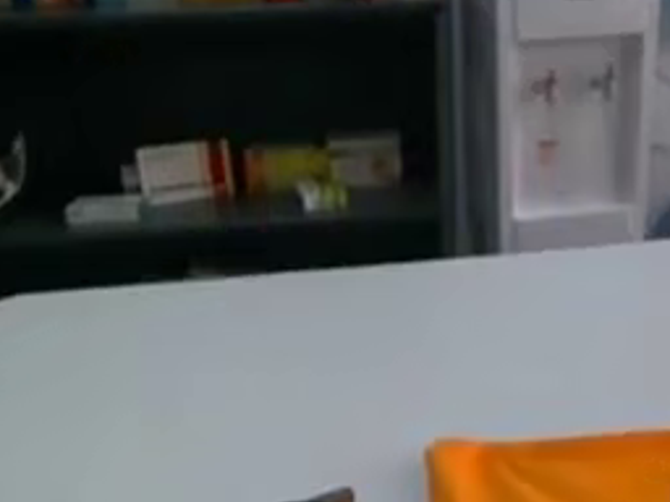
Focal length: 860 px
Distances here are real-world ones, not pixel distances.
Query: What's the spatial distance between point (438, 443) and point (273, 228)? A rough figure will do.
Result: 128 cm
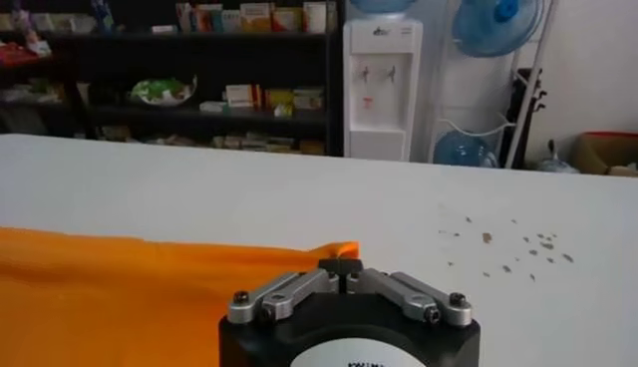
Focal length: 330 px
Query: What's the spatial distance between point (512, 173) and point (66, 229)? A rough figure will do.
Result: 56 cm
